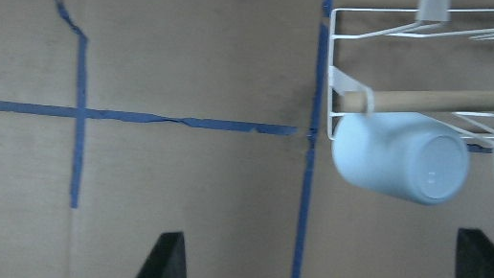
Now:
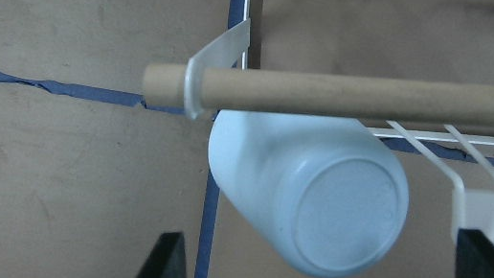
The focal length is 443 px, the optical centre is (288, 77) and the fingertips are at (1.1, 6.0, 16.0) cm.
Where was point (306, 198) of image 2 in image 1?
[419, 158]
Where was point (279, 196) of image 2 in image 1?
[406, 157]
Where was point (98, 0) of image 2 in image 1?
[226, 60]
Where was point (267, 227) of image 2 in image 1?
[396, 178]
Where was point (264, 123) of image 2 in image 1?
[381, 123]
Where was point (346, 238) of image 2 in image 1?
[439, 180]
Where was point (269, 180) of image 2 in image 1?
[396, 151]
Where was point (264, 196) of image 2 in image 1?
[393, 161]
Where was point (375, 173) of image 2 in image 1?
[452, 143]
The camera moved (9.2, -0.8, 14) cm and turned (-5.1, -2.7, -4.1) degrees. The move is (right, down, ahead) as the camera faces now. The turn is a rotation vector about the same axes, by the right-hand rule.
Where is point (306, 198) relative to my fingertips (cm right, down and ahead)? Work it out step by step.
In image 1: (419, 158)
Lens distortion: small
Without the rotation = (419, 158) rotated by (5.1, 2.7, 4.1) degrees = (435, 129)
Shift in x = 435 - 306 = 129 px
Pixels from centre = 435 - 288 = 147 px
Depth = (focal length · move right - pixels from centre · move ahead) / shift = (443 · 9.2 - 147 · 14) / 129 = (4075.6 - 2058) / 129 = 2017.6 / 129 = 15.6 cm
Right of the camera = (x - centre x) · depth / focal length = (306 - 288) · 15.6 / 443 = 0.6 cm
Down from the camera = (y - centre y) · depth / focal length = (198 - 77) · 15.6 / 443 = 4.3 cm
From the fingertips = (right, down, depth) - fingertips = (0.6, 4.3, 15.6) - (1.1, 6.0, 16.0) = (-0.5, -1.7, -0.4) cm
If I closed now, would that point be between the fingertips? maybe
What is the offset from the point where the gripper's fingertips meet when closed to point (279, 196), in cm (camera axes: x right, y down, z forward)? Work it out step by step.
In image 1: (406, 157)
Lens distortion: small
Without the rotation = (406, 157) rotated by (5.1, 2.7, 4.1) degrees = (422, 127)
Shift in x = 422 - 279 = 143 px
Pixels from centre = 422 - 288 = 134 px
Depth = (focal length · move right - pixels from centre · move ahead) / shift = (443 · 9.2 - 134 · 14) / 143 = (4075.6 - 1876) / 143 = 2199.6 / 143 = 15.4 cm
Right of the camera = (x - centre x) · depth / focal length = (279 - 288) · 15.4 / 443 = -0.3 cm
Down from the camera = (y - centre y) · depth / focal length = (196 - 77) · 15.4 / 443 = 4.1 cm
From the fingertips = (right, down, depth) - fingertips = (-0.3, 4.1, 15.4) - (1.1, 6.0, 16.0) = (-1.4, -1.9, -0.6) cm
If I closed now, would that point be between the fingertips? no
